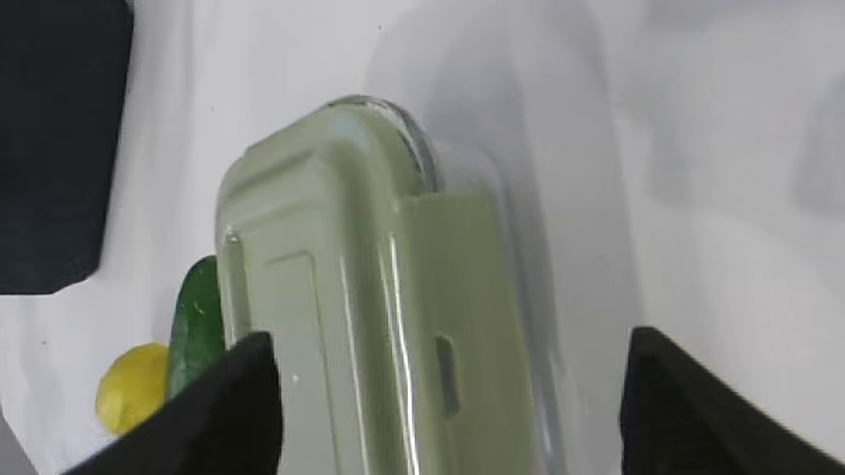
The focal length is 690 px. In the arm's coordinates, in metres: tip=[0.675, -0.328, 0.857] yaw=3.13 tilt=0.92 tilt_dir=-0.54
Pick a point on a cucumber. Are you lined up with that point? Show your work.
Cucumber: at (198, 330)
Spot straight below the gripper: (672, 328)
Error right in the image ≈ -0.225 m
Error up in the image ≈ -0.023 m
Image right, in the arm's axes = (cos(yaw), sin(yaw)) = (cos(3.13), sin(3.13)) = (-1.000, 0.012)
Image up, in the arm's axes = (-sin(yaw), cos(yaw)) = (-0.012, -1.000)
Move = error right * image right + error up * image up = -0.225 * (-1.000, 0.012) + (-0.023) * (-0.012, -1.000) = (0.225, 0.020) m
Goal = tip + move = (0.675, -0.328) + (0.225, 0.020) = (0.900, -0.308) m
Length of the move = sqrt(0.225^2 + 0.020^2) = 0.226 m
Lined up (within 0.02 m)? 0.226 >= 0.02, so no
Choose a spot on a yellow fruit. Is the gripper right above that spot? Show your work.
Yellow fruit: at (132, 387)
Spot straight below the gripper: (672, 328)
Error right in the image ≈ -0.324 m
Error up in the image ≈ -0.066 m
Image right, in the arm's axes = (cos(yaw), sin(yaw)) = (cos(3.13), sin(3.13)) = (-1.000, 0.012)
Image up, in the arm's axes = (-sin(yaw), cos(yaw)) = (-0.012, -1.000)
Move = error right * image right + error up * image up = -0.324 * (-1.000, 0.012) + (-0.066) * (-0.012, -1.000) = (0.325, 0.062) m
Goal = tip + move = (0.675, -0.328) + (0.325, 0.062) = (1.000, -0.266) m
Length of the move = sqrt(0.325^2 + 0.062^2) = 0.331 m
Lined up (within 0.02 m)? 0.331 >= 0.02, so no
